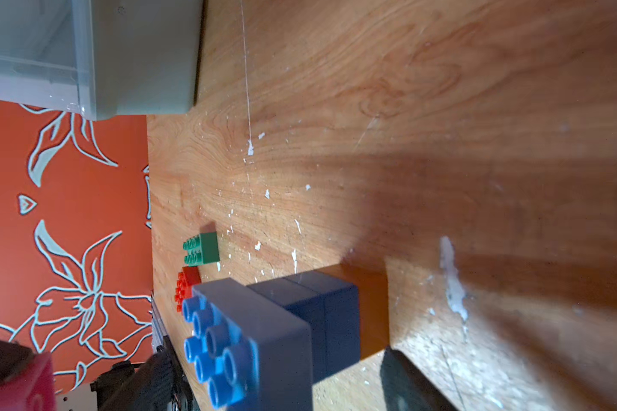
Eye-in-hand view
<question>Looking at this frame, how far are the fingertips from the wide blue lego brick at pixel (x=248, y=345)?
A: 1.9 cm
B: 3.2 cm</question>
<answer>A</answer>
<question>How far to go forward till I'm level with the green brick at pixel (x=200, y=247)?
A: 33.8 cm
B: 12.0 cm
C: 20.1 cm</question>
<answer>C</answer>
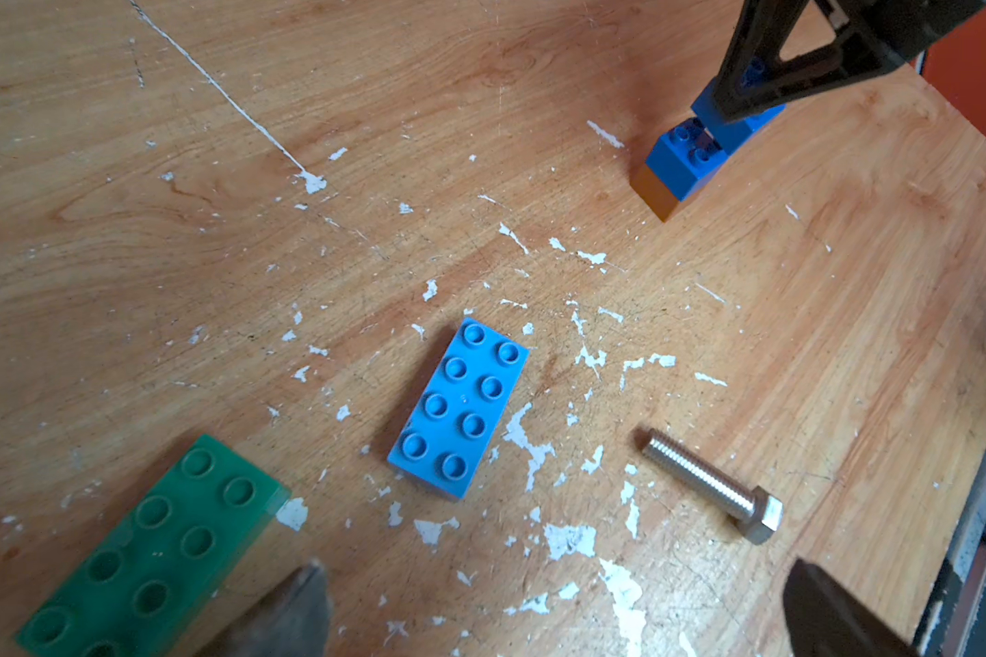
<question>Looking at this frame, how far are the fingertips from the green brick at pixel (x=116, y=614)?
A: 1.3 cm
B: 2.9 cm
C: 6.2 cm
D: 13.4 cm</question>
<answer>D</answer>
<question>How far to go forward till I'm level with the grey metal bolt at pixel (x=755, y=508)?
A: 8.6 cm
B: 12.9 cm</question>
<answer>A</answer>
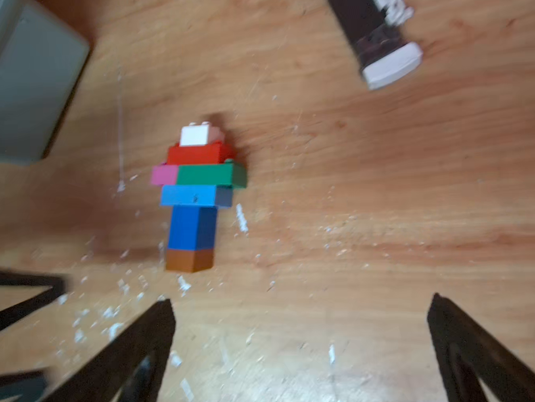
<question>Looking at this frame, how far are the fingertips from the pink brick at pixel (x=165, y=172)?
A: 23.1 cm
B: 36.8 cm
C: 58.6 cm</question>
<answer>A</answer>
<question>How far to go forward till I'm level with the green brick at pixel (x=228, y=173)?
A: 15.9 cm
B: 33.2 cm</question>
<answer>A</answer>
